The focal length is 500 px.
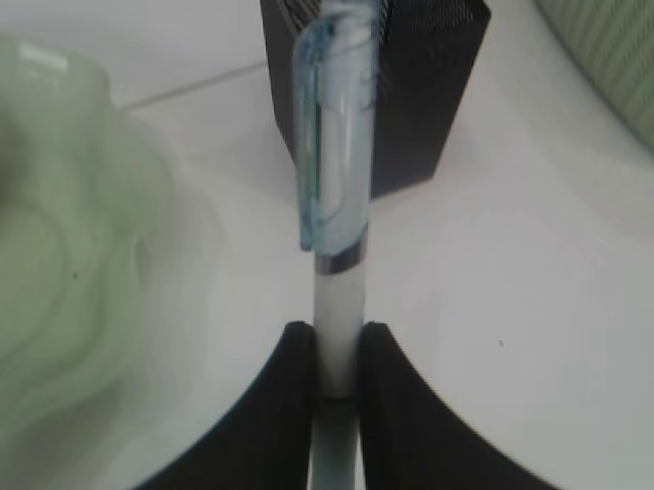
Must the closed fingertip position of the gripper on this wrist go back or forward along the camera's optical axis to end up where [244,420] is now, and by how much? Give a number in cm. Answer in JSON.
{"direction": "back", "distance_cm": 4.2}

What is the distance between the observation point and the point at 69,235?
0.257m

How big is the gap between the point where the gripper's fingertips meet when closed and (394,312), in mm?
130

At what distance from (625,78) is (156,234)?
266 millimetres

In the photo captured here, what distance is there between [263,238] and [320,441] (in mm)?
158

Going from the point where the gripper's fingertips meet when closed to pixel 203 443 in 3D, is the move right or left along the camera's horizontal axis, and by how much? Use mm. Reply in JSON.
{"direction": "left", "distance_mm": 20}

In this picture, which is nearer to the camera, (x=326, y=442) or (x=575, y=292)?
(x=326, y=442)

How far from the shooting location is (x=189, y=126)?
29.0cm

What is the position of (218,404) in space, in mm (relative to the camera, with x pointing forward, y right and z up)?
(227, -49, -79)

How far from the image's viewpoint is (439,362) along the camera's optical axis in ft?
0.777

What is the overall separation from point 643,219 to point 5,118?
338 mm

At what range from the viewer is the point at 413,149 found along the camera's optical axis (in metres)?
0.249

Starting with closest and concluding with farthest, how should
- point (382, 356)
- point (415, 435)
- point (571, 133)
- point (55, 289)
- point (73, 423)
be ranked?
1. point (415, 435)
2. point (382, 356)
3. point (73, 423)
4. point (55, 289)
5. point (571, 133)

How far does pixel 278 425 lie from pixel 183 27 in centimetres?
30.1

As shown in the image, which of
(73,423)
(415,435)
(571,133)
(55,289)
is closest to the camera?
(415,435)

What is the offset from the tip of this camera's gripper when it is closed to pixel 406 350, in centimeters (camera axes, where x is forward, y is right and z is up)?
(11.9, 3.5, -2.6)

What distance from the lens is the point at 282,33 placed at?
0.200 meters

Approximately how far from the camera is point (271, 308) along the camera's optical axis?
24.6 centimetres

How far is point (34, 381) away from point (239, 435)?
19.2 centimetres

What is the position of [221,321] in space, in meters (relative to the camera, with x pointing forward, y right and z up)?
(0.243, -0.051, -0.045)

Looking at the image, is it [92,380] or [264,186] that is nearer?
[92,380]

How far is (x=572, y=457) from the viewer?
0.724ft

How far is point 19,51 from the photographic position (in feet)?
0.810

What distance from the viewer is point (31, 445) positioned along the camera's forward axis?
0.218 meters

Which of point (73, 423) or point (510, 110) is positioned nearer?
point (73, 423)

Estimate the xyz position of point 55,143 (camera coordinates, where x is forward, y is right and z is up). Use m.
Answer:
(0.264, -0.141, 0.044)

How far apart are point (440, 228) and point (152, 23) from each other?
22.0cm
